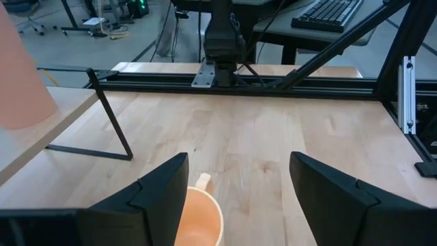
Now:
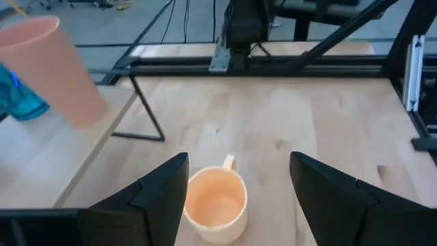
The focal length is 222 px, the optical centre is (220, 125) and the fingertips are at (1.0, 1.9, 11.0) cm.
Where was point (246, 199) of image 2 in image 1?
[221, 228]
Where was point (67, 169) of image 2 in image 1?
out of view
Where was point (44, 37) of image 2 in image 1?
out of view
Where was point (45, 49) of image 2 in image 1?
out of view
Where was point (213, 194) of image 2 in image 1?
[184, 224]
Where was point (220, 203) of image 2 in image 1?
[192, 237]
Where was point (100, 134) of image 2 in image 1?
[40, 136]
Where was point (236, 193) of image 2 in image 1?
[211, 223]
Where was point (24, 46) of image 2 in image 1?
out of view
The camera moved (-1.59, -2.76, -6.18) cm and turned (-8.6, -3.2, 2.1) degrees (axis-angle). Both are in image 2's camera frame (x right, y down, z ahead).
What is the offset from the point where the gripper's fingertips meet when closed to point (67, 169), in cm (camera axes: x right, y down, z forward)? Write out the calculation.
Match in image 1: out of view, so can't triangulate
Depth ≈ 27.3 cm
Right of the camera ≈ -19.1 cm
Down from the camera ≈ 5.5 cm
Offset = (right, down, depth) - fingertips = (-19.1, 5.5, 27.3) - (1.0, 1.9, 11.0) = (-20.1, 3.6, 16.3) cm
Between the fingers? no
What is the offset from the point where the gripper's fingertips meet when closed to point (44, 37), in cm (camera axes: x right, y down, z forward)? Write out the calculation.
Match in image 1: out of view, so can't triangulate
Depth ≈ 23.5 cm
Right of the camera ≈ -18.9 cm
Down from the camera ≈ -9.4 cm
Offset = (right, down, depth) - fingertips = (-18.9, -9.4, 23.5) - (1.0, 1.9, 11.0) = (-19.9, -11.3, 12.5) cm
Between the fingers? no
